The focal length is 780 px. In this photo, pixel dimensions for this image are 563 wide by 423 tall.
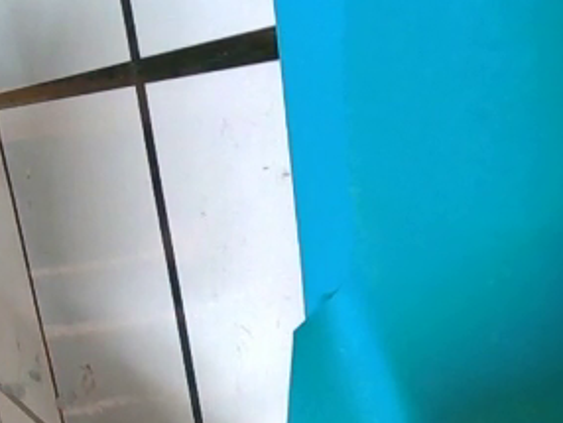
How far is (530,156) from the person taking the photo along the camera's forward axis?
0.215 feet

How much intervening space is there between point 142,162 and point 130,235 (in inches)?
0.72

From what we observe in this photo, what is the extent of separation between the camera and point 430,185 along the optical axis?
0.076m

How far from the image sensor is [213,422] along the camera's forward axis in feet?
0.453

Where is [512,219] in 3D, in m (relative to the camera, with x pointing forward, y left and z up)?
(0.068, -0.021, -0.001)

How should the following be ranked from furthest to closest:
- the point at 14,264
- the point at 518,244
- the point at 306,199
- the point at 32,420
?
the point at 32,420, the point at 14,264, the point at 306,199, the point at 518,244

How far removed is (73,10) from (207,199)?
54 millimetres

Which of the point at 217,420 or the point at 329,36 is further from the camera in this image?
the point at 217,420

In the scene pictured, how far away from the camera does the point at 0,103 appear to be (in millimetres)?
213

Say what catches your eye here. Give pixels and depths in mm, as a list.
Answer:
- paper (546, 174): 65 mm

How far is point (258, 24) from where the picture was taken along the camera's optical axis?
0.330ft

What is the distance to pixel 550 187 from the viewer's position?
6.5 centimetres

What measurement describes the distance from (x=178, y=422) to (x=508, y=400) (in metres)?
0.094

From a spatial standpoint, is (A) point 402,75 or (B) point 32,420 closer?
(A) point 402,75

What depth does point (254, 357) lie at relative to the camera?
12.0 cm

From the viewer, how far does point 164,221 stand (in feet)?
0.455

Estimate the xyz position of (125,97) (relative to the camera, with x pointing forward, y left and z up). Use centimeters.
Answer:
(14.2, 2.6, 1.9)
